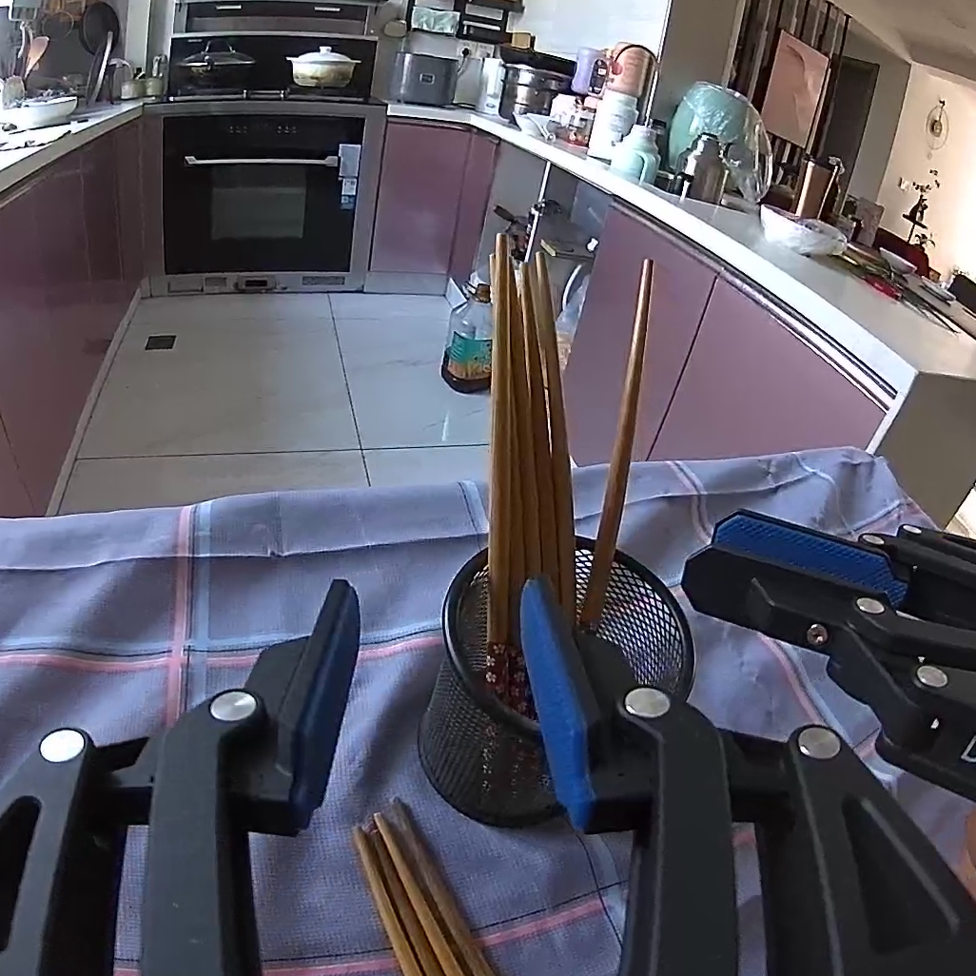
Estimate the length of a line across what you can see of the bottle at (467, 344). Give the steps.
Physical span ≈ 30.6 cm
Edge pixels: (465, 393), (470, 298)
Span in pixels = √((470 − 465)² + (393 − 298)²) = 95 px
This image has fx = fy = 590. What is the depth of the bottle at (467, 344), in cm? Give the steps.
Distance = focal length × physical span / span in pixels = 590 × 30.6 / 95 = 190.0 cm
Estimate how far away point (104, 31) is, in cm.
168.3
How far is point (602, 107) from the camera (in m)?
1.50
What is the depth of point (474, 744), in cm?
18.7
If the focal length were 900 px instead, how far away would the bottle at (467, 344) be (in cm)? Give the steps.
Distance = focal length × physical span / span in pixels = 900 × 30.6 / 95 = 289.9 cm
